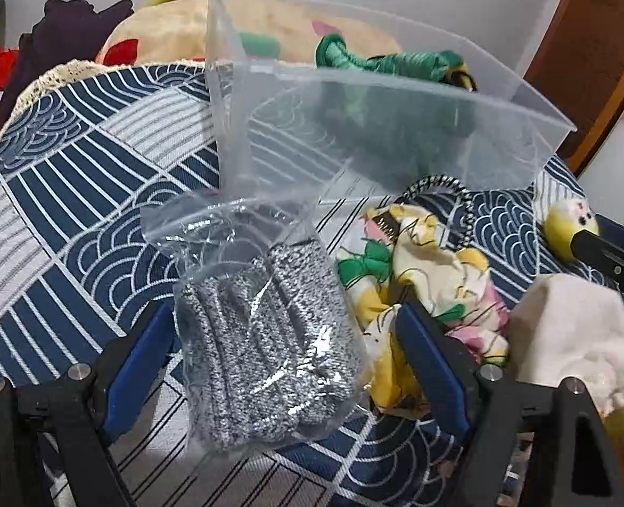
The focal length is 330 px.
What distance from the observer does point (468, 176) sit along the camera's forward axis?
18.8 cm

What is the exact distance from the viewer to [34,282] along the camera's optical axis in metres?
0.10

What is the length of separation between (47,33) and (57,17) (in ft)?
0.23

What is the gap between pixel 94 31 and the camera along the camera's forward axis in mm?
419

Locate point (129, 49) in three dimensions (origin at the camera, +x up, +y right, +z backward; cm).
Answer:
(33.8, -30.5, -40.8)

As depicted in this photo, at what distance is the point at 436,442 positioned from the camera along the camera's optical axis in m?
0.11

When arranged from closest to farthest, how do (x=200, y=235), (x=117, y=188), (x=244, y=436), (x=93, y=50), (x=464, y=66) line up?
(x=244, y=436)
(x=200, y=235)
(x=117, y=188)
(x=464, y=66)
(x=93, y=50)

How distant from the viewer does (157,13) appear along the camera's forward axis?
46.6 cm

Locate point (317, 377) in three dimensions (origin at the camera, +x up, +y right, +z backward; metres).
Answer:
(-0.038, 0.002, -0.096)

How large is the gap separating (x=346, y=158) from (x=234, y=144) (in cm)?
5.3

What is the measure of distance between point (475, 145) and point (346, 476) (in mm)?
173

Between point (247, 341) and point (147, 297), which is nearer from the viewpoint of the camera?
point (247, 341)

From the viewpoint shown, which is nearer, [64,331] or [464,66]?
[64,331]

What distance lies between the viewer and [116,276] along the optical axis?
0.12 metres

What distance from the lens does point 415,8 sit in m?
1.28

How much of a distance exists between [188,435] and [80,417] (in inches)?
2.03

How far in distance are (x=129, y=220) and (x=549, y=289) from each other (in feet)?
0.59

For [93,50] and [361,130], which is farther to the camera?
[93,50]

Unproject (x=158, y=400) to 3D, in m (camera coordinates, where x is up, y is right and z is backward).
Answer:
(-0.054, -0.053, -0.100)

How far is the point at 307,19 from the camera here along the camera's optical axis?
0.694 ft

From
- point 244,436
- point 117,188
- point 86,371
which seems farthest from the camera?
point 117,188

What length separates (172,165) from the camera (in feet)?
0.53

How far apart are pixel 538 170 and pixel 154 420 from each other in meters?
0.29
